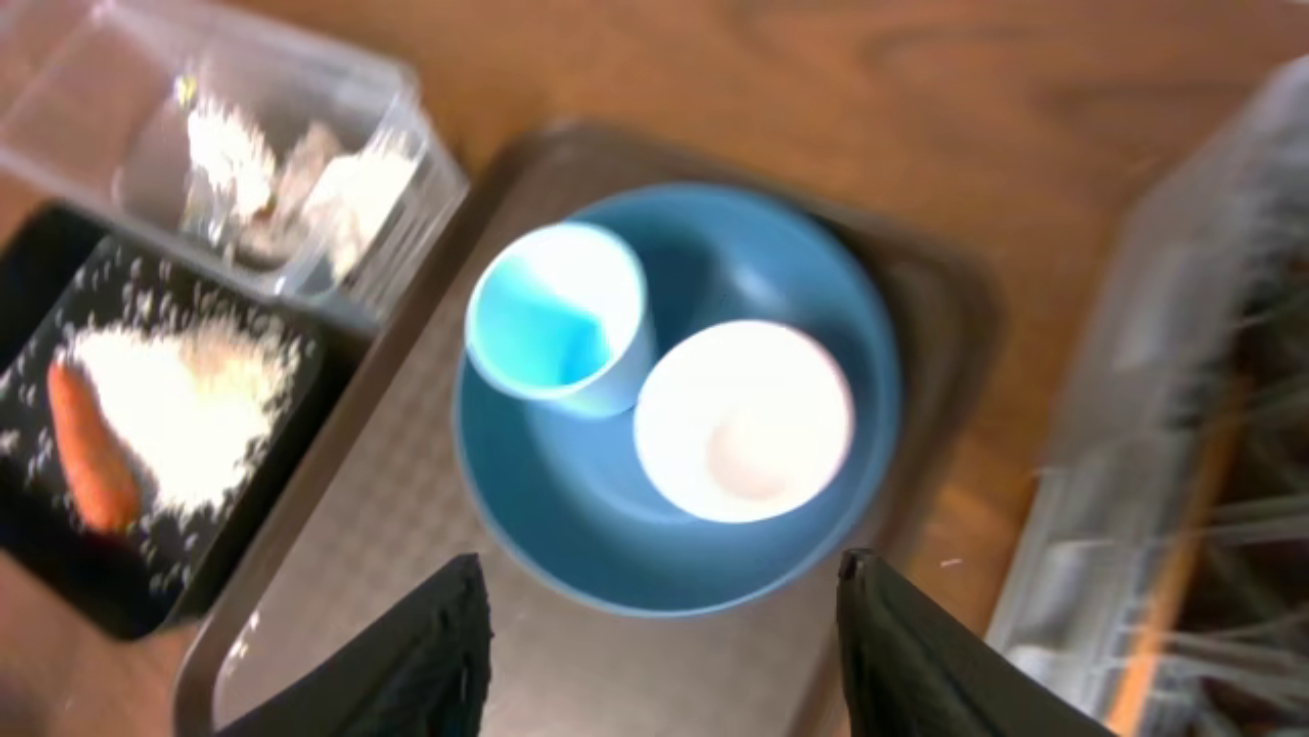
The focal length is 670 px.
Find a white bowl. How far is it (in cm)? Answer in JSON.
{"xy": [743, 406], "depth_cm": 26.6}
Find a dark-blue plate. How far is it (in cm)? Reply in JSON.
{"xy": [743, 258], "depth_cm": 34.6}
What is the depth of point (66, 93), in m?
0.449
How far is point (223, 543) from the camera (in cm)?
33.9
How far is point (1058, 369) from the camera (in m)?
0.318
